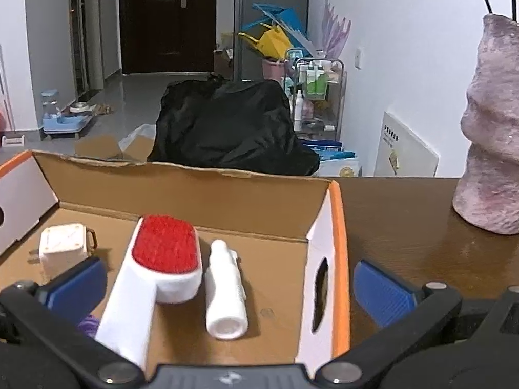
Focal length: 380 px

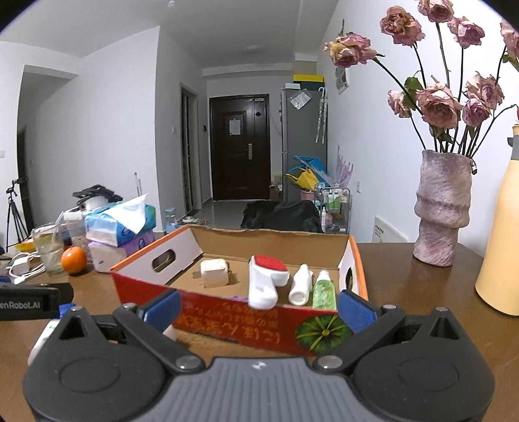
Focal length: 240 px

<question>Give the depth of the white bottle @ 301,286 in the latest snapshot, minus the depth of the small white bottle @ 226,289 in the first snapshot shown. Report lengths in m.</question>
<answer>0.069 m</answer>
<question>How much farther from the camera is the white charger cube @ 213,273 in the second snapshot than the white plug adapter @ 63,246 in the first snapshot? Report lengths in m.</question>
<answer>0.084 m</answer>
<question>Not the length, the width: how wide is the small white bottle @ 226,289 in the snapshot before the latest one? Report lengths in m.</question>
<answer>about 0.028 m</answer>
